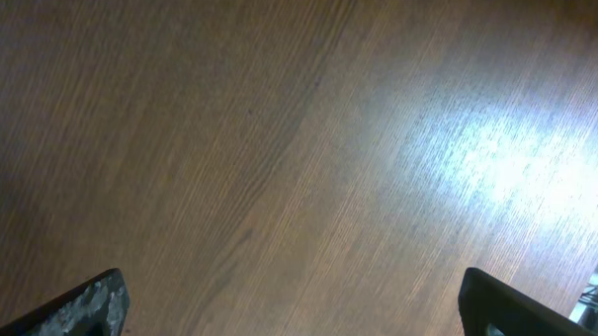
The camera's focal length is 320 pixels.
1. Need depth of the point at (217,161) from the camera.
Approx. 0.298 m
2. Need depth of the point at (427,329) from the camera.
Approx. 0.347 m
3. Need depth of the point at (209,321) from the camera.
Approx. 0.314 m
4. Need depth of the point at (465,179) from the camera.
Approx. 0.332 m
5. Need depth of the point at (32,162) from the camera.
Approx. 0.277 m
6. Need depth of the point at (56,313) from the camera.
Approx. 0.066 m
